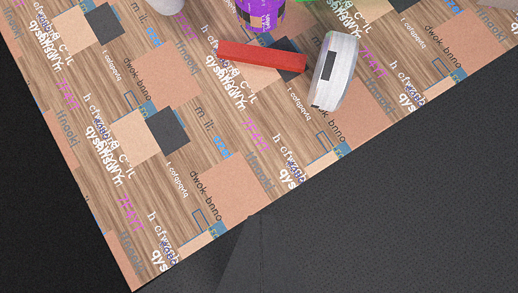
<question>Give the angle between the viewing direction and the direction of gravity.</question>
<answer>10 deg</answer>
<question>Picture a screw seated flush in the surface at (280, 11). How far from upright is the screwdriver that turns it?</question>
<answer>90 deg</answer>
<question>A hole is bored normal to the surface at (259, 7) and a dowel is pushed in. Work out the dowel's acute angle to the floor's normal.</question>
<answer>90 deg</answer>
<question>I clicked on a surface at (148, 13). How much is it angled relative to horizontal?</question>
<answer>0 deg</answer>
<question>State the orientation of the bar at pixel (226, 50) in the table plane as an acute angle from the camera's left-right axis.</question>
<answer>12 deg</answer>
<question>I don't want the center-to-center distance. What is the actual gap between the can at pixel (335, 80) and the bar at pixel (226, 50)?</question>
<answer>1.2 centimeters</answer>
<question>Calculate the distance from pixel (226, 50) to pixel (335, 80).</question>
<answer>15.4 centimeters</answer>
